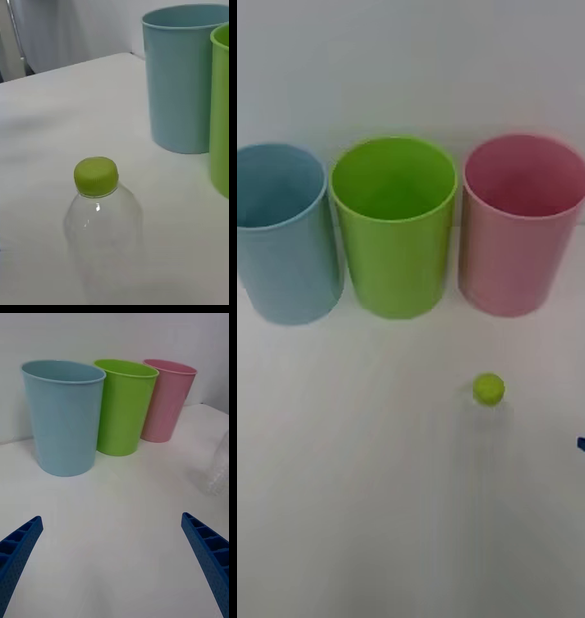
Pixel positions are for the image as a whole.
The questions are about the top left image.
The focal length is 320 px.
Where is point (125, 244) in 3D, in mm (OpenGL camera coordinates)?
(9, -69, -245)

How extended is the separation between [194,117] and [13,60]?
1.49 m

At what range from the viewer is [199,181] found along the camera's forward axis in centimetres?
50.6

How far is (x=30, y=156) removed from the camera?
61.3 cm

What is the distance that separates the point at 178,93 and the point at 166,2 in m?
0.42

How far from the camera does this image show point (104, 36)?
1225 mm

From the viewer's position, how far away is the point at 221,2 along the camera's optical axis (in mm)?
640

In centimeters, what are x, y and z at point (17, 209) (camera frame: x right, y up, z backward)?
(-14.8, -8.7, -49.7)

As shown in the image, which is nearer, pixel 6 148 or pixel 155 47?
pixel 155 47

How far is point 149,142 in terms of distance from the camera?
610 mm

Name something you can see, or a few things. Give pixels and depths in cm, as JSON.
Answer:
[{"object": "PET bottle", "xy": [104, 256], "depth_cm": 24.3}]

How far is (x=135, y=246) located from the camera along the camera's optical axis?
0.26m

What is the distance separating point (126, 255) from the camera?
0.25 meters

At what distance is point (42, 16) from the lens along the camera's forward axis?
1.96 meters

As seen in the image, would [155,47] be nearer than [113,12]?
Yes

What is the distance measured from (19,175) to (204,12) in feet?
1.42

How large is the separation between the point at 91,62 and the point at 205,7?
529 millimetres

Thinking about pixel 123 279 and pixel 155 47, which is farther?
pixel 155 47
